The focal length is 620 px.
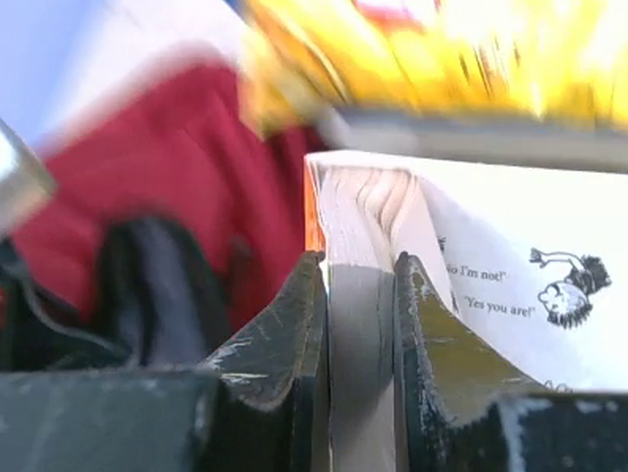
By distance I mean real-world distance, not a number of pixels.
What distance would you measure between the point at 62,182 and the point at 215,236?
13.5 centimetres

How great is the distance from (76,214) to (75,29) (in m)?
0.253

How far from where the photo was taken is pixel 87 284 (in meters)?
0.374

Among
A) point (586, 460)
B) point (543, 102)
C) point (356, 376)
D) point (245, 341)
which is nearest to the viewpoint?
point (586, 460)

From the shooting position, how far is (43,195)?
25.1 cm

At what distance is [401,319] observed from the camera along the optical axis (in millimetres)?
104

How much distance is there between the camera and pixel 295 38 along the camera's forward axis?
0.878 feet

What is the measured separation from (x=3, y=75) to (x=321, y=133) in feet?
1.123

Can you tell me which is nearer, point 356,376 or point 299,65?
point 356,376

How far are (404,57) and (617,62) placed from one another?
0.269 ft

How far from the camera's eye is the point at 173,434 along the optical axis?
0.033 m

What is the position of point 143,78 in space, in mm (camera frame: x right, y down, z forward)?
(-142, -132, 527)

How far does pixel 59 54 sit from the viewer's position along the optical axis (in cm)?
60.8

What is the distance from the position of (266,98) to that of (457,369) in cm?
23.3

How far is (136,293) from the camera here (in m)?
0.356

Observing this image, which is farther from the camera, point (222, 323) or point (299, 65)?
point (222, 323)

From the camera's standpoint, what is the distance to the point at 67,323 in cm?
32.4

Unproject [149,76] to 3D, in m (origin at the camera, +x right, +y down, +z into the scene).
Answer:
(-0.136, -0.132, 0.521)

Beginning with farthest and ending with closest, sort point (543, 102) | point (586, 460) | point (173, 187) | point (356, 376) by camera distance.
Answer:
point (173, 187), point (543, 102), point (356, 376), point (586, 460)

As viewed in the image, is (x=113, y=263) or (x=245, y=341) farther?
(x=113, y=263)

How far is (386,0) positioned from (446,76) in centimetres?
3.8

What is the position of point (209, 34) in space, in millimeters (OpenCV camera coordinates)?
(-85, -165, 507)

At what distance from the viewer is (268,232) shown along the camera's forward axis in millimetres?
413
